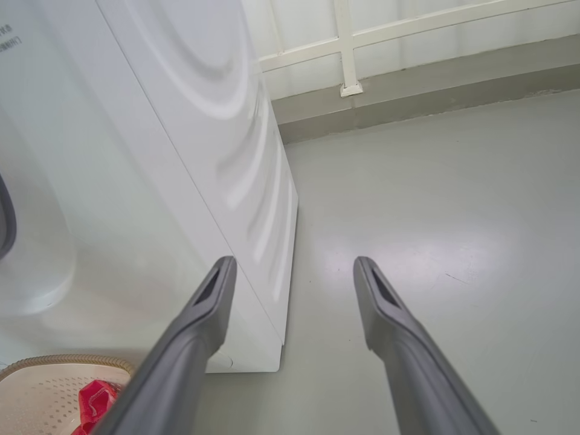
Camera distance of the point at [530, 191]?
~63.0 cm

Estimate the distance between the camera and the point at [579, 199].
~58.1 cm

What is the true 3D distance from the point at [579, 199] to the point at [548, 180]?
~7.5 cm

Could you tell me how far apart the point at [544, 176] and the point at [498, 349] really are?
~44.9 cm

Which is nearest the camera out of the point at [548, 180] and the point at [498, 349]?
The point at [498, 349]

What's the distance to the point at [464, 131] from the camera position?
~86.9 cm

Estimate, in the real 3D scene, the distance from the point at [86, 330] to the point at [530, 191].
~84.2 cm

